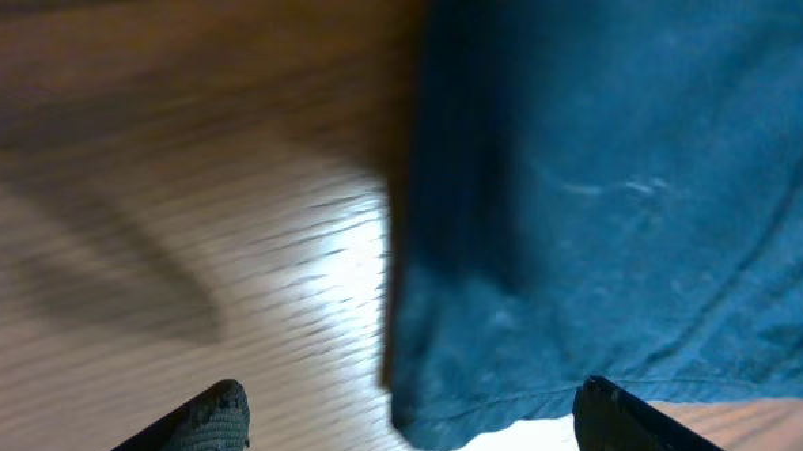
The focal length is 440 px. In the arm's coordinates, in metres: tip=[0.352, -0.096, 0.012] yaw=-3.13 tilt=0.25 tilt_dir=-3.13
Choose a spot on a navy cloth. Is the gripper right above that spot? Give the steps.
Navy cloth: at (624, 249)
Spot straight below the gripper: (387, 336)
Gap right in the image ≈ 0.067 m
Gap up in the image ≈ 0.018 m
Image right, in the arm's axes = (cos(yaw), sin(yaw)) = (cos(-3.13), sin(-3.13)) = (-1.000, -0.012)
Image up, in the arm's axes = (-sin(yaw), cos(yaw)) = (0.012, -1.000)
Move = gap right × image right + gap up × image up = 0.067 × (-1.000, -0.012) + 0.018 × (0.012, -1.000) = (-0.067, -0.019) m
Target = tip + move = (0.352, -0.096) + (-0.067, -0.019) = (0.285, -0.115) m
Distance to move = √((-0.067)² + (-0.019)²) = 0.070 m
Lined up (within 0.02 m)? 0.070 ≥ 0.02, so no
